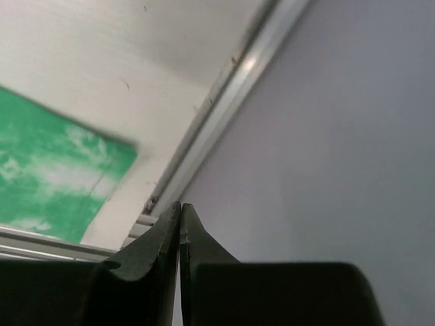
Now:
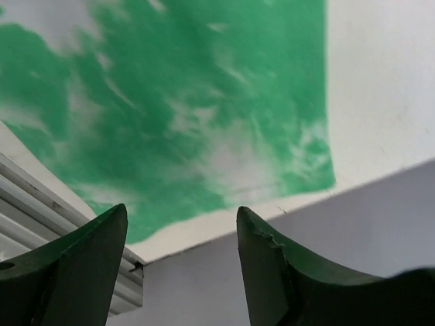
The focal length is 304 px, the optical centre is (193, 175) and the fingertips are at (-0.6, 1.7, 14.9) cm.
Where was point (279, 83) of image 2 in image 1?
[19, 126]
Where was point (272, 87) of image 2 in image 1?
[19, 131]
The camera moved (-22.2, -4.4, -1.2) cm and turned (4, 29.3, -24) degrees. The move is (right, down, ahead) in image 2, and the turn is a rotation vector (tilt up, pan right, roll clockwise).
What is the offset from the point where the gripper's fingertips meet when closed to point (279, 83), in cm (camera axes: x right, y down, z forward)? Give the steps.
In image 1: (19, 126)
Lens distortion: small
Without the rotation = (19, 126) rotated by (-4, -29.3, 24) degrees = (-228, -25)
Shift in x = -228 − 279 = -507 px
Pixels from centre = -228 − 193 = -421 px
Depth = (focal length × move right − pixels from centre × move ahead) ÷ shift = (304 × (-22.2) − (-421) × (-1.2)) ÷ (-507) = (-6748.8 − 505.2) ÷ (-507) = -7254 ÷ (-507) = 14.3 cm
Right of the camera = (x − centre x) × depth ÷ focal length = (279 − 193) × 14.3 ÷ 304 = 4.0 cm
Down from the camera = (y − centre y) × depth ÷ focal length = (83 − 175) × 14.3 ÷ 304 = -4.3 cm
Offset = (right, down, depth) − fingertips = (4.0, -4.3, 14.3) − (-0.6, 1.7, 14.9) = (4.6, -6.0, -0.6) cm
Between the fingers? no
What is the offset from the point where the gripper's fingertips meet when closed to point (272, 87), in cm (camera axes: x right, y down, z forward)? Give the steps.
In image 1: (19, 131)
Lens distortion: small
Without the rotation = (19, 131) rotated by (-4, -29.3, 24) degrees = (-233, -19)
Shift in x = -233 − 272 = -505 px
Pixels from centre = -233 − 193 = -426 px
Depth = (focal length × move right − pixels from centre × move ahead) ÷ shift = (304 × (-22.2) − (-426) × (-1.2)) ÷ (-505) = (-6748.8 − 511.2) ÷ (-505) = -7260 ÷ (-505) = 14.4 cm
Right of the camera = (x − centre x) × depth ÷ focal length = (272 − 193) × 14.4 ÷ 304 = 3.7 cm
Down from the camera = (y − centre y) × depth ÷ focal length = (87 − 175) × 14.4 ÷ 304 = -4.2 cm
Offset = (right, down, depth) − fingertips = (3.7, -4.2, 14.4) − (-0.6, 1.7, 14.9) = (4.3, -5.9, -0.5) cm
Between the fingers? no
